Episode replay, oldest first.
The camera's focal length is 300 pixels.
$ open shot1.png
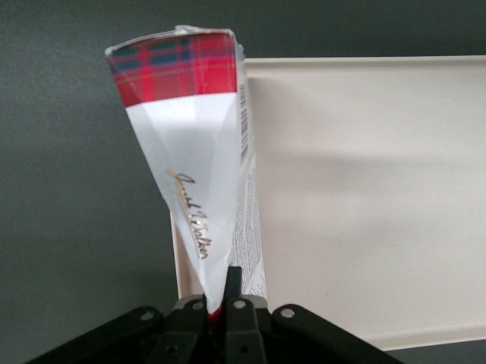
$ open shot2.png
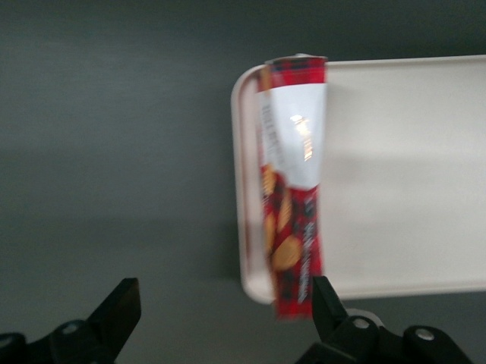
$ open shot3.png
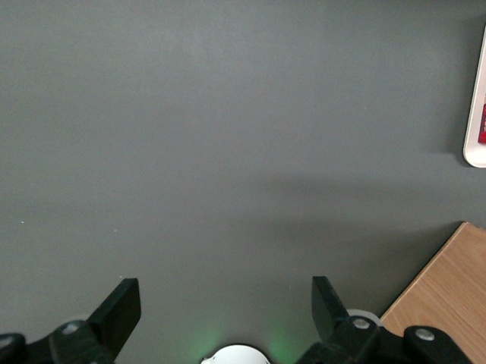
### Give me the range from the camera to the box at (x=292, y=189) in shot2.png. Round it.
About 24 cm.

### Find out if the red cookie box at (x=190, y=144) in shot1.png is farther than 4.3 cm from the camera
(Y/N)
Y.

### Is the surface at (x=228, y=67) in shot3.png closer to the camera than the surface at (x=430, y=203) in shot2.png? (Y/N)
N.

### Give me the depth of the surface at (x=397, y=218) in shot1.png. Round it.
About 26 cm.

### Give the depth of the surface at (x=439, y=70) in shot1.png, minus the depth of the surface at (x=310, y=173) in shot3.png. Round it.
-30 cm.

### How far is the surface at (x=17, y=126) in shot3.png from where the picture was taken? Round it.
About 55 cm.

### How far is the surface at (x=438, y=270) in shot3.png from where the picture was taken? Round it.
About 55 cm.

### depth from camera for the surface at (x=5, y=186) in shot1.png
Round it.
About 21 cm.

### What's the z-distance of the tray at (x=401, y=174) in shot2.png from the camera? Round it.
About 32 cm.

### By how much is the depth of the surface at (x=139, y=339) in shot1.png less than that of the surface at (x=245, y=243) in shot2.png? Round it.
23 cm.

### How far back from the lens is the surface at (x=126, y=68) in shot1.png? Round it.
About 10 cm.

